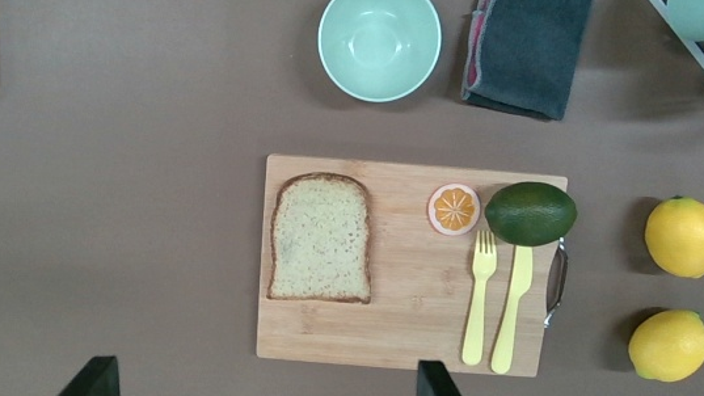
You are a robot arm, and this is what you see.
Tell me if the cutting board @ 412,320 is further right than the fingers. Write 1 for yes and 0 for no.
1
The orange slice @ 452,205 on the left side of the tool? Write 1 for yes and 0 for no.
0
how much do we shift the wrist sideways to center the fingers on the pale slice @ 321,213
0.031 metres right
If the end effector travels 0.5 metres straight along where it's pointed, does it stop short of the cutting board? Write 1 for yes and 0 for no.
0
